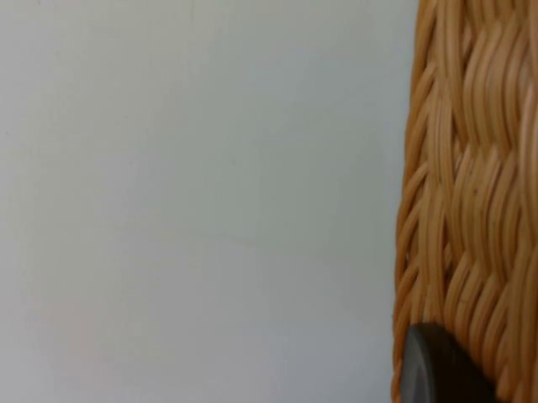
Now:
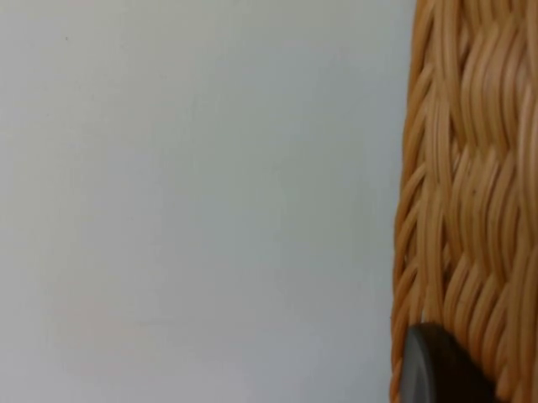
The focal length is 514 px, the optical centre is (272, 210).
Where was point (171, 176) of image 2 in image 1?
[169, 90]
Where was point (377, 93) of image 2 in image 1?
[382, 16]
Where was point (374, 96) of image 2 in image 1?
[379, 18]
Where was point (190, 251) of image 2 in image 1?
[189, 168]
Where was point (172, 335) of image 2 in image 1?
[172, 252]
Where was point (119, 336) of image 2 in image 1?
[118, 249]
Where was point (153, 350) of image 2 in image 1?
[152, 266]
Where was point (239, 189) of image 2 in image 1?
[239, 108]
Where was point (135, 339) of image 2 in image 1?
[134, 254]
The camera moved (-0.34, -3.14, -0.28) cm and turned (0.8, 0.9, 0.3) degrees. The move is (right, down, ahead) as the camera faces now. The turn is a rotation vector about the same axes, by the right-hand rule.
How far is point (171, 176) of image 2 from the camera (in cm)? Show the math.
Same point in image 1: (169, 90)
Lens distortion: small
Without the rotation = (169, 90) rotated by (-0.8, -0.9, -0.3) degrees = (160, 98)
Shift in y = 98 − 176 = -78 px
Pixels from centre = 98 − 210 = -112 px
Depth = (focal length × move down − pixels from centre × move ahead) / shift = (514 × (-3.14) − (-112) × (-0.28)) / (-78) = (-1613.96 − 31.36) / (-78) = -1645.32 / (-78) = 21.1 cm
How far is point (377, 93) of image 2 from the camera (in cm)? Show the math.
Same point in image 1: (382, 16)
Lens distortion: small
Without the rotation = (382, 16) rotated by (-0.8, -0.9, -0.3) degrees = (372, 24)
Shift in y = 24 − 93 = -69 px
Pixels from centre = 24 − 210 = -186 px
Depth = (focal length × move down − pixels from centre × move ahead) / shift = (514 × (-3.14) − (-186) × (-0.28)) / (-69) = (-1613.96 − 52.08) / (-69) = -1666.04 / (-69) = 24.1 cm
